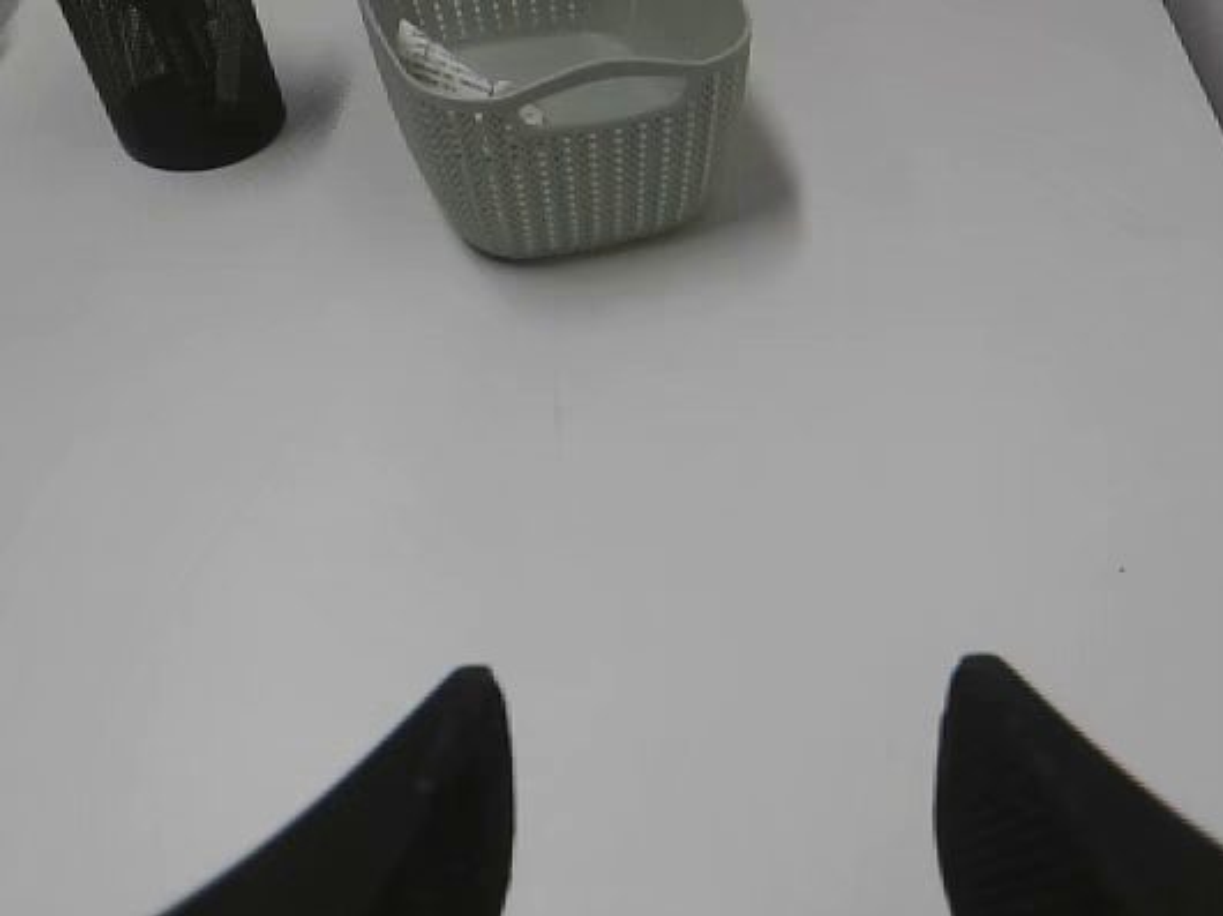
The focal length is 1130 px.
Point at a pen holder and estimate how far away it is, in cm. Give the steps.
Pixel: (181, 68)
Opposite edges: (101, 96), (264, 45)
Size in pixels = sqrt((264 - 101)^2 + (96 - 45)^2) = 171 px
Actual size: about 7.4 cm
Depth = focal length * actual size / size in pixels = 1130 * 7.4 / 171 = 48.9 cm
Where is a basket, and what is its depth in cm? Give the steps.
Pixel: (536, 178)
Opposite edges: (402, 129), (732, 129)
Size in pixels = 732 - 402 = 330 px
Actual size: about 13.4 cm
Depth = focal length * actual size / size in pixels = 1130 * 13.4 / 330 = 45.9 cm
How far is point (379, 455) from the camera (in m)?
0.429
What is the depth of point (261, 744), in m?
0.357
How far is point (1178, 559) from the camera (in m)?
0.410
